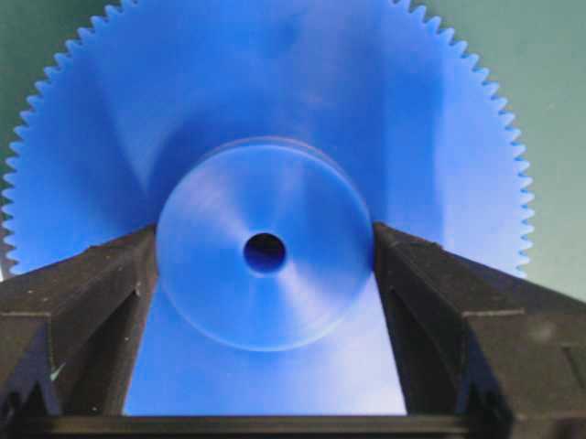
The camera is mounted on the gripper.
From where the picture was taken, pixel 107,275 is about 12 centimeters away.
Pixel 18,123 sits 17 centimeters from the camera.
Pixel 117,402 and pixel 270,203 differ in depth, and the closer of them is pixel 117,402.
The difference in camera distance, pixel 484,19 minus pixel 137,261, is 2 centimeters.
